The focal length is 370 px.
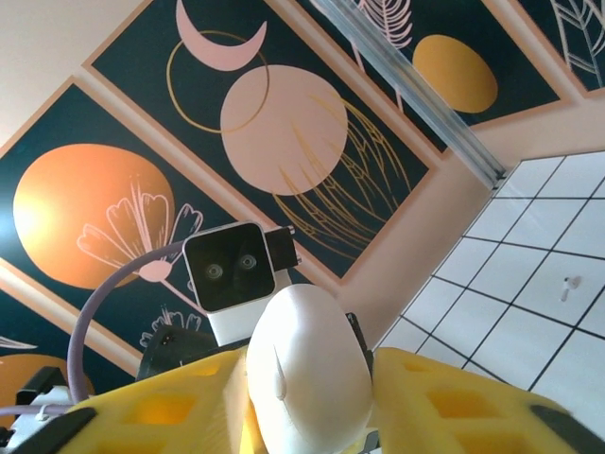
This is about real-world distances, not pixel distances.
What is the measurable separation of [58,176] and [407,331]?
2.207ft

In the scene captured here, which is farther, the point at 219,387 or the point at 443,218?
the point at 443,218

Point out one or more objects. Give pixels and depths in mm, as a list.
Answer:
- case (307, 368): 86 mm
- metal post (406, 85): 762 mm

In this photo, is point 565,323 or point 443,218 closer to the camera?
point 565,323

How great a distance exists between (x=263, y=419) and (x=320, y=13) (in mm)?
791

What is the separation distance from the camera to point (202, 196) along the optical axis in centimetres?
70.3

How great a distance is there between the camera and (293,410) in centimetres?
8.5

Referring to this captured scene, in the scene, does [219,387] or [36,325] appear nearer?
[219,387]

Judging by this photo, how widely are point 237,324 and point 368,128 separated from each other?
649mm

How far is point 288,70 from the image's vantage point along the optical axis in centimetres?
72.3

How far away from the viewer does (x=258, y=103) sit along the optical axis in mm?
715

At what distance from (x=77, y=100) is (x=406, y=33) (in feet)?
1.959

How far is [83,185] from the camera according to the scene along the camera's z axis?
65.0 cm

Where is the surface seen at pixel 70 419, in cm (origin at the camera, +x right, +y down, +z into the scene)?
(-3.8, 3.1, 6.1)

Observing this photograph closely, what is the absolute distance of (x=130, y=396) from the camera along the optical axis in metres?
0.068

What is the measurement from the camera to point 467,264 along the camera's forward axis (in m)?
0.670

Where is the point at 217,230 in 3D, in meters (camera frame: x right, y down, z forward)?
(-0.043, 0.000, 0.190)

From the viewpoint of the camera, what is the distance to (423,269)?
0.781m
